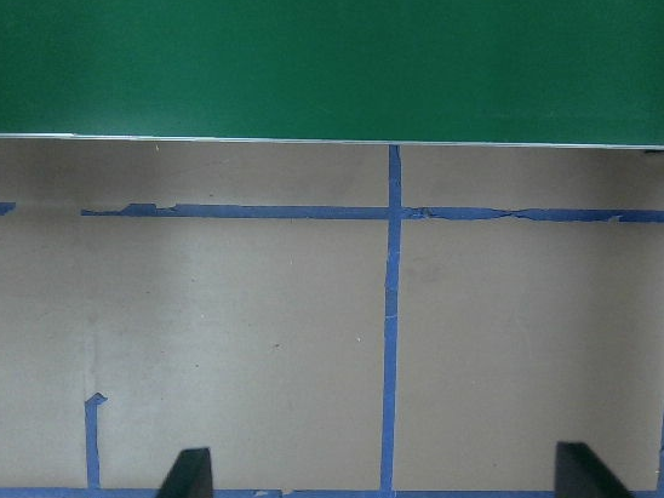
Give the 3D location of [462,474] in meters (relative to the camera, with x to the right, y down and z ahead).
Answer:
(0.111, 0.193, 0.476)

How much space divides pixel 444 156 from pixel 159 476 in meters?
0.358

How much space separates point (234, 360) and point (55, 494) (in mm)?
195

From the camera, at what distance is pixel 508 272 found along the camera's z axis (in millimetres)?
458

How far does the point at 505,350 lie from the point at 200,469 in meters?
0.377

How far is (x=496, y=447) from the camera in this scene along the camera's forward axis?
474mm

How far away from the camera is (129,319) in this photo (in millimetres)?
462

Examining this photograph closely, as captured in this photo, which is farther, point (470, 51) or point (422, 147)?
point (422, 147)

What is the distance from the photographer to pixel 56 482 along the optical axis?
1.564 ft

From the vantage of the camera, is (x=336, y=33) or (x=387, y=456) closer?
(x=336, y=33)

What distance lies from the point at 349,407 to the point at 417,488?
3.67 inches

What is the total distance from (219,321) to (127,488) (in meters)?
0.167

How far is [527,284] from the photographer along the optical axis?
459 millimetres

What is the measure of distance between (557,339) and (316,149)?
254 millimetres

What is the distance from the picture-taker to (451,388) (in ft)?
1.536

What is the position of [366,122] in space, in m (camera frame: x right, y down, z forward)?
(0.023, -0.084, 0.372)

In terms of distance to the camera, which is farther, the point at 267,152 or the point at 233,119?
the point at 267,152

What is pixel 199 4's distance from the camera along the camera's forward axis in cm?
36.8

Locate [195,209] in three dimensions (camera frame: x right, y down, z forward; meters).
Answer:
(-0.109, -0.032, 0.452)

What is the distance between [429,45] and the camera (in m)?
0.369

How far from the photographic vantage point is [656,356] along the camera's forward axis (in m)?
0.466
